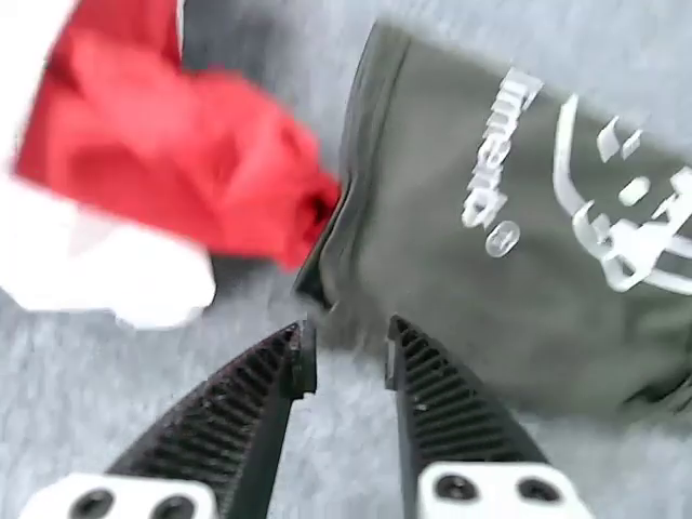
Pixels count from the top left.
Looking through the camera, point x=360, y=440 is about 24 centimetres away.
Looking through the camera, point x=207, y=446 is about 9 centimetres away.
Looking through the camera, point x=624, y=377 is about 25 centimetres away.
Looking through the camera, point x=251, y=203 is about 19 centimetres away.
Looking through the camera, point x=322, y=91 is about 26 centimetres away.
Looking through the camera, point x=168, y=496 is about 7 centimetres away.
